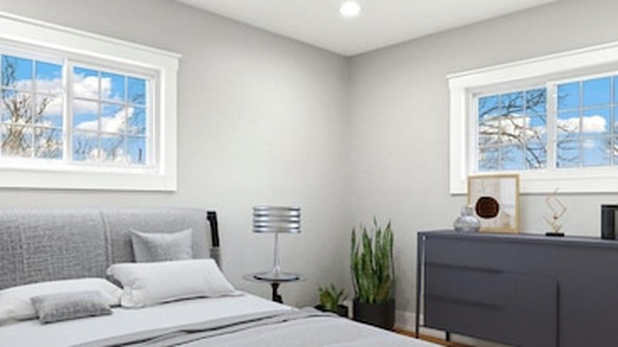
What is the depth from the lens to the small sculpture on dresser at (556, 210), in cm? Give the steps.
Edge pixels: (557, 190), (555, 235)
Actual size across the view ~ 33.2 cm
Size in pixels = sqrt((557 - 555)**2 + (235 - 190)**2) = 45 px
Focal length ~ 520 px
Depth = focal length * actual size / size in pixels = 520 * 33.2 / 45 = 383.6 cm
